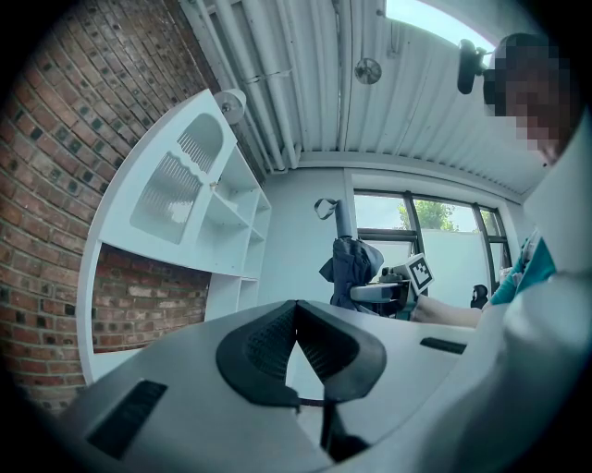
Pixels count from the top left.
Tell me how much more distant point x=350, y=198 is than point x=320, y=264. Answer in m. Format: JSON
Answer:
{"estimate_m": 0.23}
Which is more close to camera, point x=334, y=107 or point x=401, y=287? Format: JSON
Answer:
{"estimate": "point x=401, y=287"}
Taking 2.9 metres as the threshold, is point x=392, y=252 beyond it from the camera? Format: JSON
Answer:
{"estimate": false}
